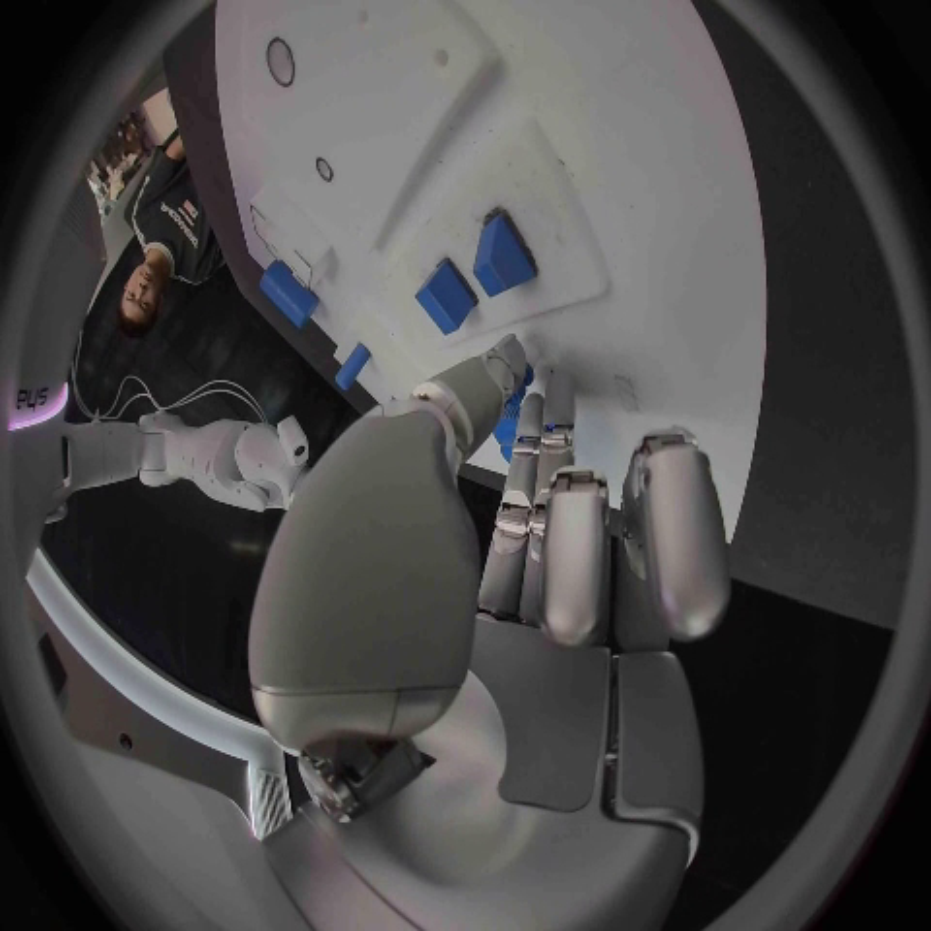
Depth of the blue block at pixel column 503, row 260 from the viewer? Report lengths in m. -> 0.075 m.
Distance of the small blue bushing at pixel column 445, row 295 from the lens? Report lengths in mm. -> 104 mm.
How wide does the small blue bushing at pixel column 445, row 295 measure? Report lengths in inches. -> 0.8 in.
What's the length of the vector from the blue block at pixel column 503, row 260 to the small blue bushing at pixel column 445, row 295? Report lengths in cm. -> 3.6 cm.
